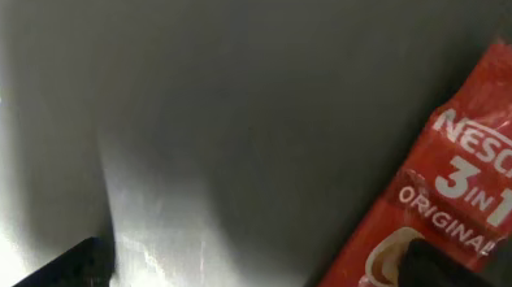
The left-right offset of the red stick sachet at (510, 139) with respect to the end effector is 4.9 cm right.
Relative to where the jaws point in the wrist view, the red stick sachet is 3.3 cm up.
